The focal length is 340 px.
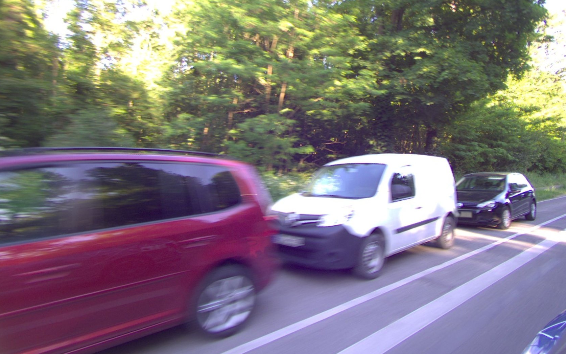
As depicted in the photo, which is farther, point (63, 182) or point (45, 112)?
point (45, 112)

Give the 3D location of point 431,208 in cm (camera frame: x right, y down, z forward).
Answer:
(259, 54, 590)

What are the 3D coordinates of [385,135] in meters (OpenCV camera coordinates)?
(5.40, -2.12, 17.62)

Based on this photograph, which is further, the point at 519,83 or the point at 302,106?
the point at 519,83

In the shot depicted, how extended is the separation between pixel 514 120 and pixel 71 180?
1221 inches

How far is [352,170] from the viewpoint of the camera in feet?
19.0

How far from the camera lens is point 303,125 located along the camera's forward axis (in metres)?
24.4

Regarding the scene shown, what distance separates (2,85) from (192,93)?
1295 centimetres

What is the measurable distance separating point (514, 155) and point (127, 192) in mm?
32613

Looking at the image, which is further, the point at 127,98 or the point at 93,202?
the point at 127,98

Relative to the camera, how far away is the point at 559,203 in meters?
15.3

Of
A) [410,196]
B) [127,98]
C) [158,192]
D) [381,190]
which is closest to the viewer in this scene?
[158,192]

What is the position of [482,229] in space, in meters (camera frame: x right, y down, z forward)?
(4.98, 1.27, 8.45)

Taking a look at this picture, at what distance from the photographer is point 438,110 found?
60.0ft

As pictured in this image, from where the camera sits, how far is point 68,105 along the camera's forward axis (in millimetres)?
11535

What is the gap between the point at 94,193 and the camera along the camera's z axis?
2.40 meters

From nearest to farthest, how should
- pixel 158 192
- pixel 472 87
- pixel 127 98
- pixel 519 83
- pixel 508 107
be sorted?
pixel 158 192 < pixel 472 87 < pixel 127 98 < pixel 508 107 < pixel 519 83

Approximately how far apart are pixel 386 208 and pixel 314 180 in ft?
5.28

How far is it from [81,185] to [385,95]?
17.4m

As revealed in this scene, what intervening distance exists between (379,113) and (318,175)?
41.6ft

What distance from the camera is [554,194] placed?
20499 mm

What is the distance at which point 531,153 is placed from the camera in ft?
99.9

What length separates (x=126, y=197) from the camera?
8.55 feet
